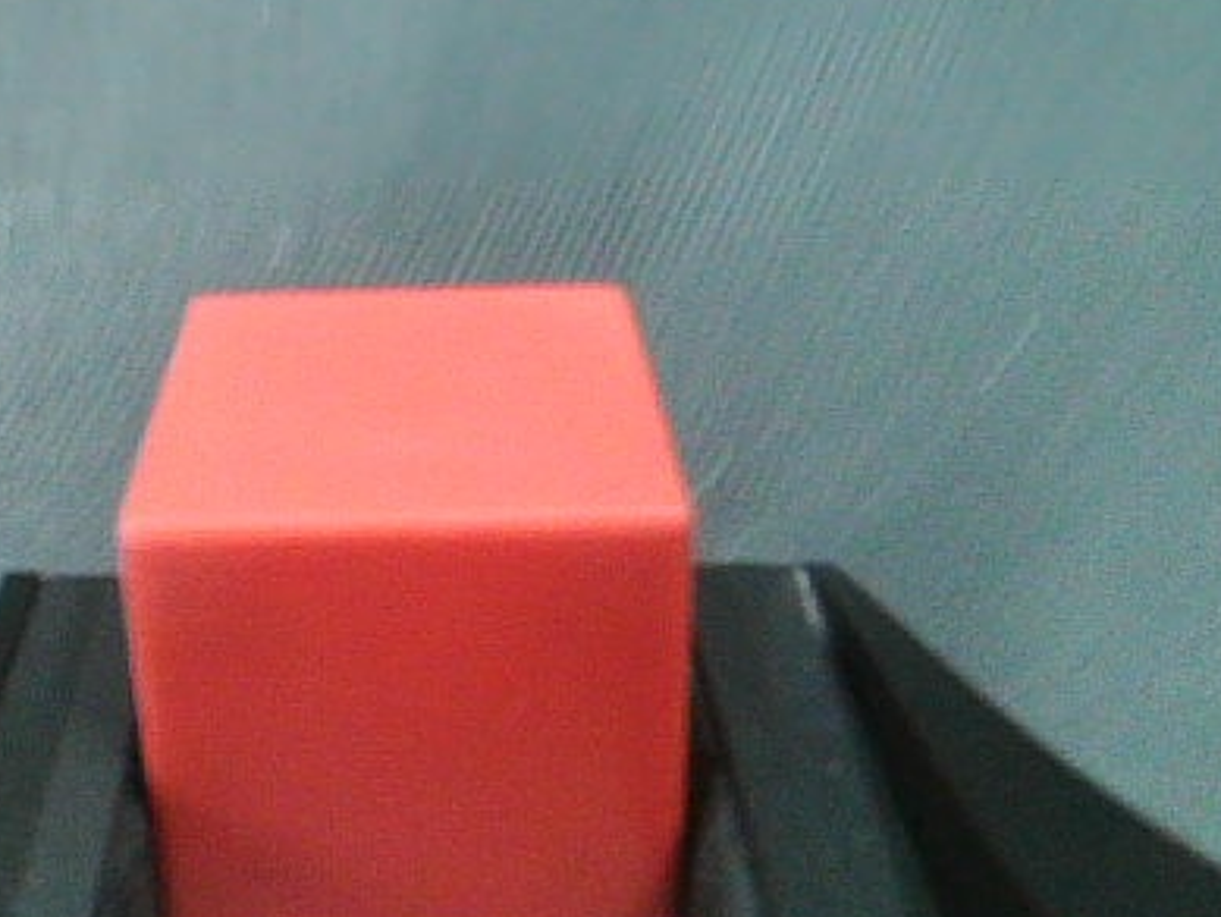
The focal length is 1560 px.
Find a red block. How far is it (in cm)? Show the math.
Location: (412, 516)
Opposite edges: (128, 627), (690, 616)
Span in pixels = sqrt((690 - 128)^2 + (627 - 616)^2) = 562 px
Physical span: about 3.5 cm
Distance from the camera = focal length * physical span / span in pixels = 1560 * 3.5 / 562 = 9.7 cm
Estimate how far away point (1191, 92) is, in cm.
25.8
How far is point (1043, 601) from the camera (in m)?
0.230
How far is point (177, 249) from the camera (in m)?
0.254
